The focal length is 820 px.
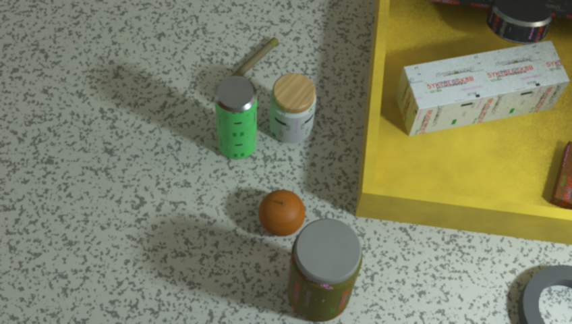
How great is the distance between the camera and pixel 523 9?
3.711ft

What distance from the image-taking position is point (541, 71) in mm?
1110

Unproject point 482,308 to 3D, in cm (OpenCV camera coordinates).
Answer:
(24.9, 18.6, 103.6)

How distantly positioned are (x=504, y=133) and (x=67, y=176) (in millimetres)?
606

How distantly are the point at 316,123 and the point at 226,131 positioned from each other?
0.508ft

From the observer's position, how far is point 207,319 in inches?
40.01

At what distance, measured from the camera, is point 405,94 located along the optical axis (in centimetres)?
111.9

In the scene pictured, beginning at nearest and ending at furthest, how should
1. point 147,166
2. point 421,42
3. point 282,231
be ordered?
point 282,231, point 147,166, point 421,42

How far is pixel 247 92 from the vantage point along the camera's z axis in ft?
3.32

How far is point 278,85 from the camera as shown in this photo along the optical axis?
106.4cm

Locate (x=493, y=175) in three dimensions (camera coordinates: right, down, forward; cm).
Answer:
(28.4, 1.9, 111.9)

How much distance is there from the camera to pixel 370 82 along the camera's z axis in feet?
3.71

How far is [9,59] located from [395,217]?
596mm

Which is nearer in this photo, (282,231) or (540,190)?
(282,231)

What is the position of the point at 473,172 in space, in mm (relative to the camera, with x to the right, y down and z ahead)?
(256, 14, 1121)

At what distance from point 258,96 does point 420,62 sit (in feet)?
0.81

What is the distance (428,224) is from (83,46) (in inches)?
21.90

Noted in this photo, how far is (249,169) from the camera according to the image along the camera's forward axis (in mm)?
1113

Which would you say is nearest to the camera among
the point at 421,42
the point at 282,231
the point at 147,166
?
the point at 282,231

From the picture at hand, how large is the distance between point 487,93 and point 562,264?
0.24 m

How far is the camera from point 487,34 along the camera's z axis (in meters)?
1.23

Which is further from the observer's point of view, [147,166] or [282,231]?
[147,166]
